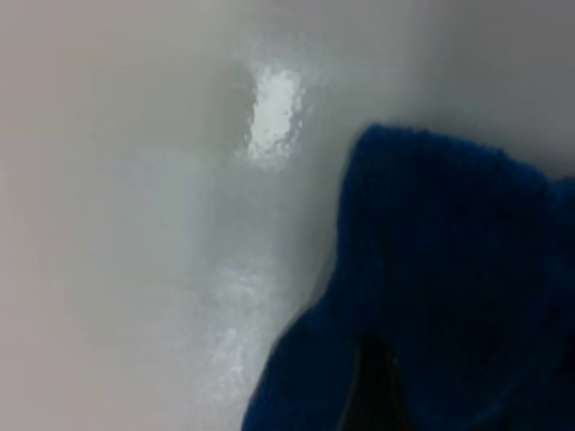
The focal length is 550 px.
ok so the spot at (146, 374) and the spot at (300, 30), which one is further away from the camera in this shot the spot at (146, 374)
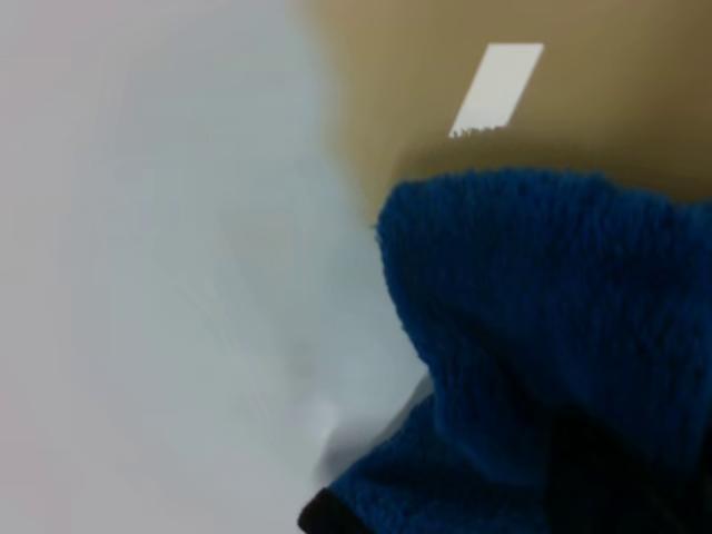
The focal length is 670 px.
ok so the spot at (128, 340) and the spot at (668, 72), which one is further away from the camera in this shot the spot at (128, 340)
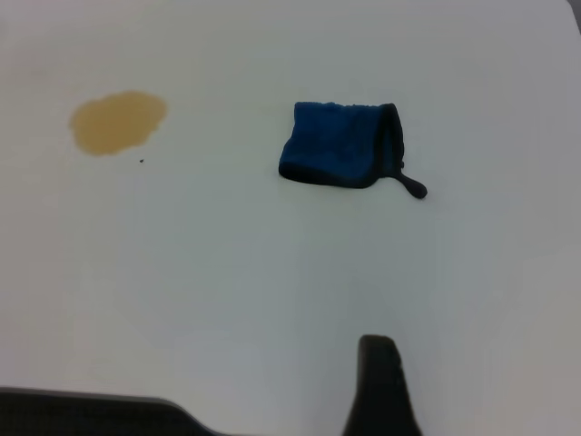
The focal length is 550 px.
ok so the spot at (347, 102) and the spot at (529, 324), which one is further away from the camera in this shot the spot at (347, 102)
